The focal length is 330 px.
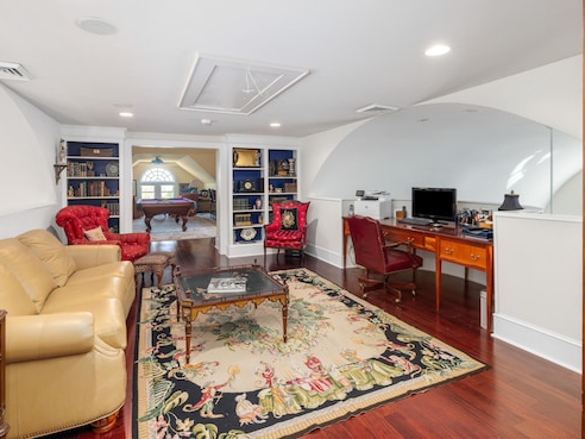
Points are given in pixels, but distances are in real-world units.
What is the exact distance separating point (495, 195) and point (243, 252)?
5.23 metres

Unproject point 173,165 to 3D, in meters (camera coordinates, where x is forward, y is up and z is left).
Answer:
(14.87, 2.42, 5.42)

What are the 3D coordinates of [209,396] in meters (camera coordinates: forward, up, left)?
(2.04, -1.09, 0.51)

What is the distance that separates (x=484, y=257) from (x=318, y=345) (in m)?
1.66

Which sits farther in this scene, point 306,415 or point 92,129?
point 92,129

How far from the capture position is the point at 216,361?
245 cm

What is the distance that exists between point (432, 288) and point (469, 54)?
2.62 m

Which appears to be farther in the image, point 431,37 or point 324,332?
point 324,332

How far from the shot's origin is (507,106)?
309 cm

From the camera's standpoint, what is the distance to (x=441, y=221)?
4092 mm

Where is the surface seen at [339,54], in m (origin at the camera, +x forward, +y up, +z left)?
(2.44, 1.20, -0.34)

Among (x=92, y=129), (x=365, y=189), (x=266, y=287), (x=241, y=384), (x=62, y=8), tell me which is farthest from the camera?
(x=365, y=189)

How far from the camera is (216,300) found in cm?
247

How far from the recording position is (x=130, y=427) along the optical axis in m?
1.78

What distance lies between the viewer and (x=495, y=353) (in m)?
2.59

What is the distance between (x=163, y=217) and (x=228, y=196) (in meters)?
7.01

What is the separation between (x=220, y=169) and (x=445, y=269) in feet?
13.3

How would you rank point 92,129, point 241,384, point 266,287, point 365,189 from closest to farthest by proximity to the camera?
point 241,384, point 266,287, point 92,129, point 365,189

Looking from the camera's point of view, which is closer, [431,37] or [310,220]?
[431,37]

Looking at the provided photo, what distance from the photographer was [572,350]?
2409 millimetres

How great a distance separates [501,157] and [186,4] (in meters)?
6.24

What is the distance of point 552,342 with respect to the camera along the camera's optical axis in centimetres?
252

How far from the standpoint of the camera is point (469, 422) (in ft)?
6.08
